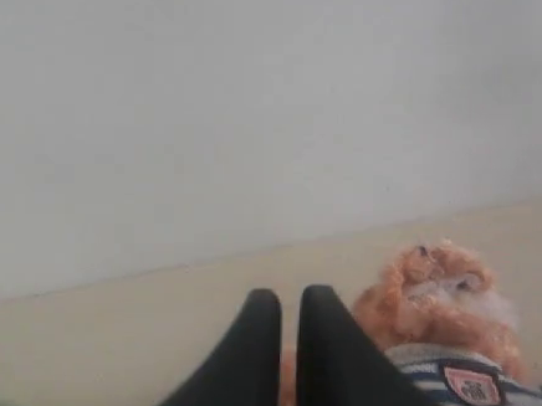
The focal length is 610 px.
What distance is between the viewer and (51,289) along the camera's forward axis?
83.0 centimetres

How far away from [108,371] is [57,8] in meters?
0.396

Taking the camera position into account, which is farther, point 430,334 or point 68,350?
point 68,350

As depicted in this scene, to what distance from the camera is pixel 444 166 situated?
2.462 feet

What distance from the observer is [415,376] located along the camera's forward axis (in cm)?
34.2

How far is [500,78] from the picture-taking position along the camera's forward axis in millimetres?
704

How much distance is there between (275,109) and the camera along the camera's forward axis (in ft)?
2.377

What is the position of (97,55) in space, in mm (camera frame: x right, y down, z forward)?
(-197, -168, 704)

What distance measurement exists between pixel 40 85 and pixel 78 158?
9.5cm

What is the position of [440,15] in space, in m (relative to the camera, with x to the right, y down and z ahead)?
(0.190, -0.210, 0.678)

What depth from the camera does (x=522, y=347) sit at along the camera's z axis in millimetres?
498

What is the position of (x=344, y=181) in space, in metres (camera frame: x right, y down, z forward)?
(0.093, -0.026, 0.761)

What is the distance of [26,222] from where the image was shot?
794 mm

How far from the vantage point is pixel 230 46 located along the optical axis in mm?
696

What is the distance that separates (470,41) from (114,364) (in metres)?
0.518

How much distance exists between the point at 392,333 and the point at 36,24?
533 millimetres

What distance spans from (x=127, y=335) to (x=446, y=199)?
41.7cm

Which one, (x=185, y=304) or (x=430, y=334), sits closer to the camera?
(x=430, y=334)

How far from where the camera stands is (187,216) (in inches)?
30.89

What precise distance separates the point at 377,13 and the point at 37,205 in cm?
47.6
